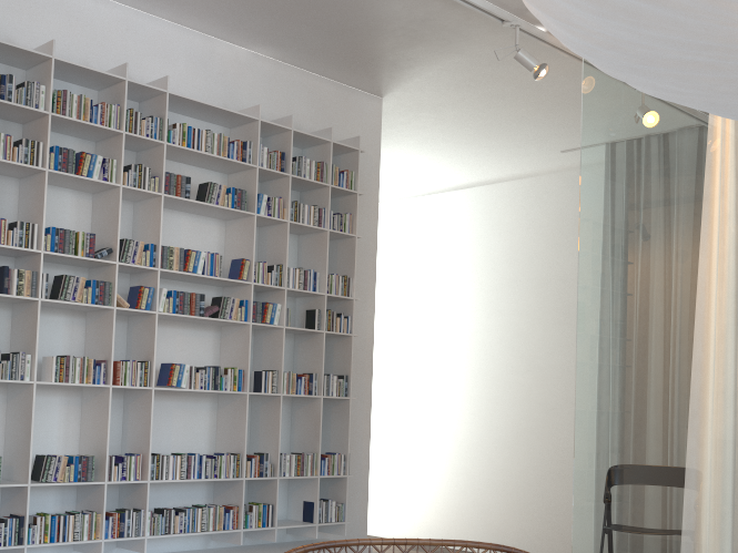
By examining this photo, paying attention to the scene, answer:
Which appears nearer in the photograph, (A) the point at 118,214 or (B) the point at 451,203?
(A) the point at 118,214

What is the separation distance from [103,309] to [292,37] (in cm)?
164

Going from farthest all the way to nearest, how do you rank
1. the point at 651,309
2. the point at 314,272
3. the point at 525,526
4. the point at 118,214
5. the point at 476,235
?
the point at 476,235, the point at 525,526, the point at 314,272, the point at 118,214, the point at 651,309

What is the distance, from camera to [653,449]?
2704 mm

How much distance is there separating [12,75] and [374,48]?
1789mm

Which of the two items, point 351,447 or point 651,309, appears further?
point 351,447

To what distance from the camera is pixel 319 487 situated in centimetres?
480

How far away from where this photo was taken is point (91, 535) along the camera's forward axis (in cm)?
392

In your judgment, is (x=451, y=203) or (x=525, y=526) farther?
(x=451, y=203)

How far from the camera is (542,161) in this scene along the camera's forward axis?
22.7ft

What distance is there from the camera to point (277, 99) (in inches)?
201

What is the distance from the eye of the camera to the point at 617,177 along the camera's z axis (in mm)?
2901

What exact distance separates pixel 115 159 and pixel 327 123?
147 centimetres

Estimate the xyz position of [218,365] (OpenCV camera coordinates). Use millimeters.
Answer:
(-727, 429, 4702)

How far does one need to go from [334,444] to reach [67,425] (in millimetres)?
1460

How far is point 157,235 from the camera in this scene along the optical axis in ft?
14.0

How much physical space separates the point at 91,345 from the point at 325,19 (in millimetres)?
1813

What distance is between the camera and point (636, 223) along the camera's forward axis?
9.31 ft

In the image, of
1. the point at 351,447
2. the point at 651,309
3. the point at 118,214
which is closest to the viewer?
the point at 651,309

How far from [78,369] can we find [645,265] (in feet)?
7.57

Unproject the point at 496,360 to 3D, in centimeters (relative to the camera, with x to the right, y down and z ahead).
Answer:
(94, 62, 722)

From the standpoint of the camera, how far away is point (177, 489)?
4.48 meters

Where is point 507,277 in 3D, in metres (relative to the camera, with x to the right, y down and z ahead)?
(1.02, 0.01, 7.25)
